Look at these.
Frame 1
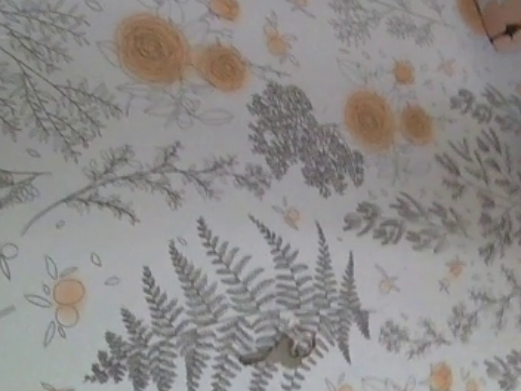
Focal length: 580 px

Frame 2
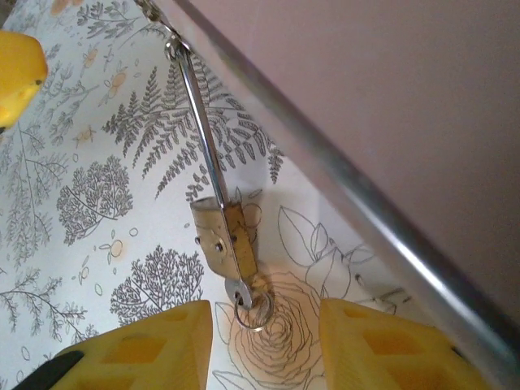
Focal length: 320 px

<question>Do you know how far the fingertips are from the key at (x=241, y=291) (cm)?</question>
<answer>2.3 cm</answer>
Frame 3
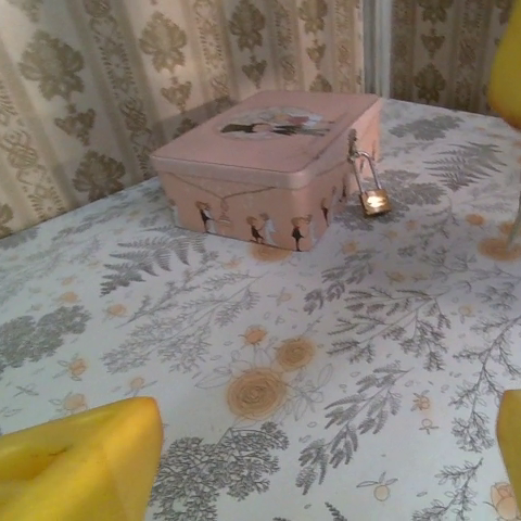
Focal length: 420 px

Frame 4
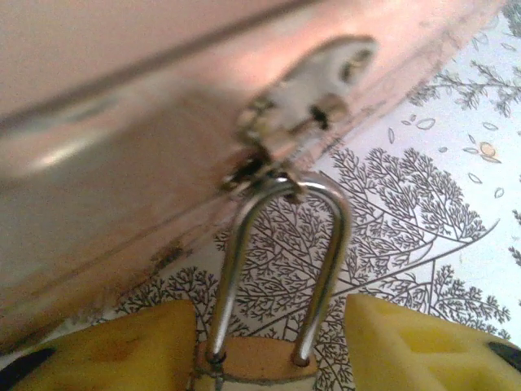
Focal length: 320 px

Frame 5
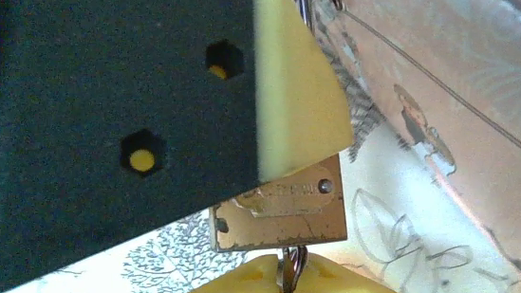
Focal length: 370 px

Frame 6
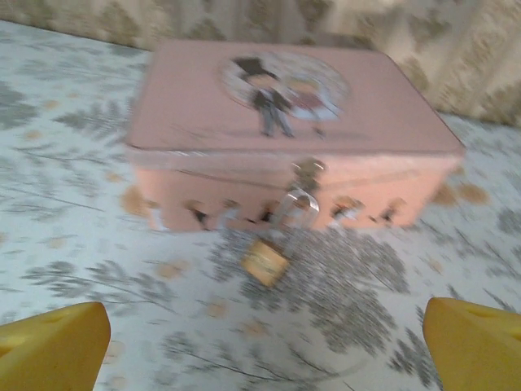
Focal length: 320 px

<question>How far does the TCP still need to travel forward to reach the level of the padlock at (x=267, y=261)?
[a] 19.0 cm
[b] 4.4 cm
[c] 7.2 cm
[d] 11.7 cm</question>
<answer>[d] 11.7 cm</answer>
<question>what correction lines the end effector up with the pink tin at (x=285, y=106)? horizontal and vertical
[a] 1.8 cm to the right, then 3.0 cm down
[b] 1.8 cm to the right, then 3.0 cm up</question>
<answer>[b] 1.8 cm to the right, then 3.0 cm up</answer>
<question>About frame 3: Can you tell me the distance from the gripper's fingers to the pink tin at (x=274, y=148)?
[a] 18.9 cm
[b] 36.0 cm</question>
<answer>[b] 36.0 cm</answer>
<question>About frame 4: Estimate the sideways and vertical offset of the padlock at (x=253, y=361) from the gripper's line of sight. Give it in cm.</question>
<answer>0.4 cm to the left, then 0.2 cm down</answer>
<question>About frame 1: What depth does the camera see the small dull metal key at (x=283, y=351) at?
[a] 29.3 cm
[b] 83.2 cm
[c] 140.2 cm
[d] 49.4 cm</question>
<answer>[a] 29.3 cm</answer>
